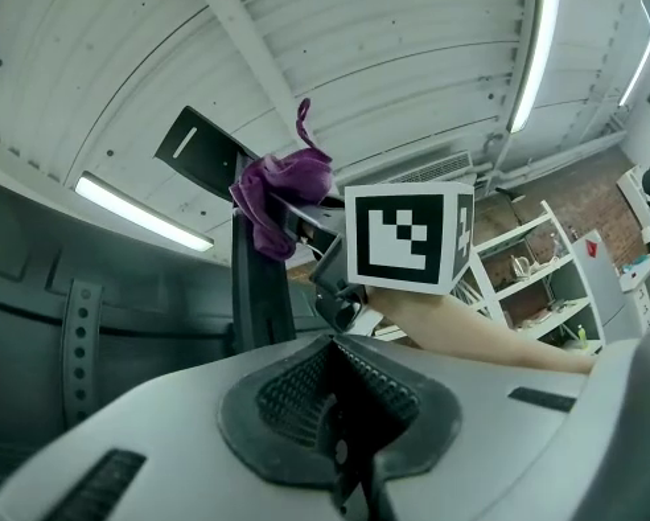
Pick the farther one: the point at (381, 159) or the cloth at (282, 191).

I think the point at (381, 159).

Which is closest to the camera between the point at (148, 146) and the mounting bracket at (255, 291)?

The closer one is the mounting bracket at (255, 291).

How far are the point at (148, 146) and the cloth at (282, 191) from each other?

Straight line: 1651 millimetres.

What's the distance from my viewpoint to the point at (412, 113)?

1263 millimetres.

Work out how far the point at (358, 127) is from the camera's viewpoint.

About 1339 millimetres.

